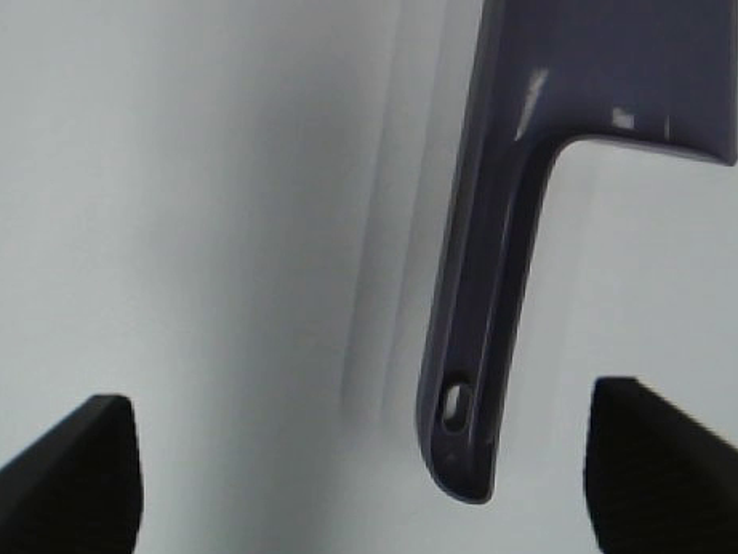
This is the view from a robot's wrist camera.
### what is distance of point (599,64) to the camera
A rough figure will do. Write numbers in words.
thirty centimetres

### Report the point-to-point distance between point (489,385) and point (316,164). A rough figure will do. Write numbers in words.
eleven centimetres

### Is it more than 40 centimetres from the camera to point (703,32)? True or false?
false

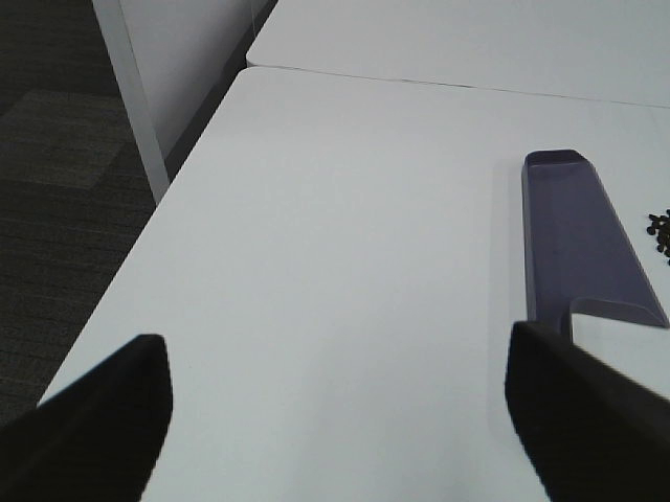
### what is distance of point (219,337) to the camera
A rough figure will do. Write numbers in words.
forty-one centimetres

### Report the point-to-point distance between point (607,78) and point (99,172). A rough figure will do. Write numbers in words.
one hundred forty-three centimetres

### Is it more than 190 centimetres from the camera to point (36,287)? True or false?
false

